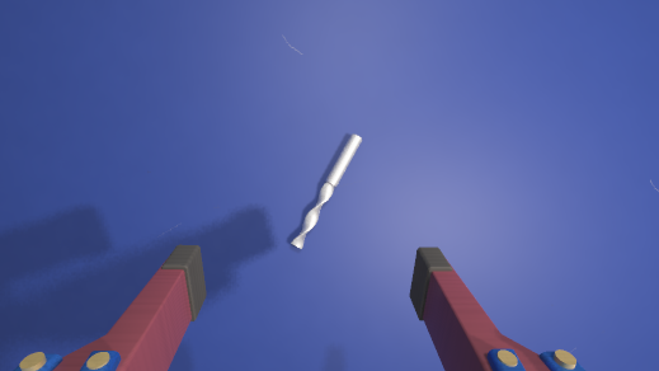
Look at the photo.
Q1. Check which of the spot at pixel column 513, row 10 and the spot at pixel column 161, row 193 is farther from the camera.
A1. The spot at pixel column 513, row 10.

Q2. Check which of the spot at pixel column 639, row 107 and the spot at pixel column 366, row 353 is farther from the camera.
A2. The spot at pixel column 639, row 107.

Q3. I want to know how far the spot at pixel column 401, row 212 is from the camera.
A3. 0.250 m.

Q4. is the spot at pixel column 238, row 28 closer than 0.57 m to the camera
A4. Yep.

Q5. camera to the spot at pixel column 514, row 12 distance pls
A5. 0.268 m.

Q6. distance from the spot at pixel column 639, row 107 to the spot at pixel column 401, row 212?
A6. 0.226 m.

